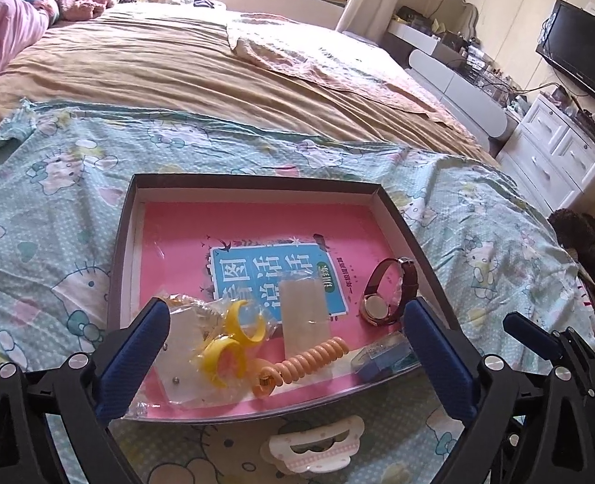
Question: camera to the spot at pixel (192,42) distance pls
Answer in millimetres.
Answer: 663 mm

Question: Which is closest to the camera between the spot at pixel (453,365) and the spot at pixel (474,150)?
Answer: The spot at pixel (453,365)

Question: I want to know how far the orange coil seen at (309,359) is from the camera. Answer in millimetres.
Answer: 203 mm

